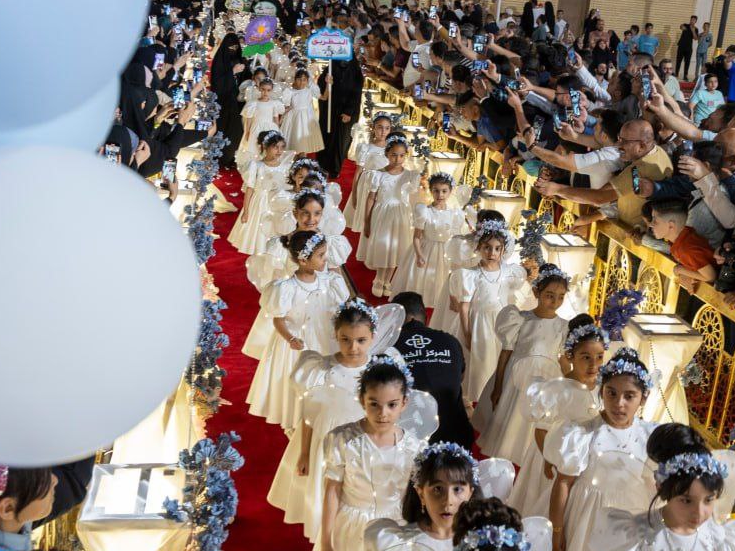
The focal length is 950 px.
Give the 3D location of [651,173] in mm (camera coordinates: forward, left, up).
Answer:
(6572, -1991, 715)

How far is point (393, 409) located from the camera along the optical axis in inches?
166

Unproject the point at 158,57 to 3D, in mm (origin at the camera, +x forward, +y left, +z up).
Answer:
(10652, 2334, 2440)

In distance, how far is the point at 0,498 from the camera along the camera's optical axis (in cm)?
262

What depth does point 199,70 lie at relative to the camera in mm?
18400

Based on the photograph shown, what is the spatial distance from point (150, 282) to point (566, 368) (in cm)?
374

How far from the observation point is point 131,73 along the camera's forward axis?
28.3 ft

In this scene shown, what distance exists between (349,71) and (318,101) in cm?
159

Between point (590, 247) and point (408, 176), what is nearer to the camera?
point (590, 247)

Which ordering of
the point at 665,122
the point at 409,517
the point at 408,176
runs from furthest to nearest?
the point at 408,176, the point at 665,122, the point at 409,517

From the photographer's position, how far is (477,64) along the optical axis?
397 inches

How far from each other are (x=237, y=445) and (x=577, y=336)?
8.60 feet

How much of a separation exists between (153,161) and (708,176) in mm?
4308

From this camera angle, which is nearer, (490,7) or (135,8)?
(135,8)

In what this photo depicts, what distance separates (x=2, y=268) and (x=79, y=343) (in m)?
0.16

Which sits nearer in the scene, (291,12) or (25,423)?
(25,423)

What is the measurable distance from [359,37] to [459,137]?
1060 centimetres

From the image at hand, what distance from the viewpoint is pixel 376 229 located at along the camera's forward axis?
379 inches

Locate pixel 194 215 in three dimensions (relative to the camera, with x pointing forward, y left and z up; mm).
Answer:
(7280, 1315, 459)

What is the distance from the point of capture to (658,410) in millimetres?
5572

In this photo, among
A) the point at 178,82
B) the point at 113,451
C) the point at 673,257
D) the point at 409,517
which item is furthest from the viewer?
the point at 178,82

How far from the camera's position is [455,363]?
214 inches

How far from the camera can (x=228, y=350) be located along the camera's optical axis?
791cm
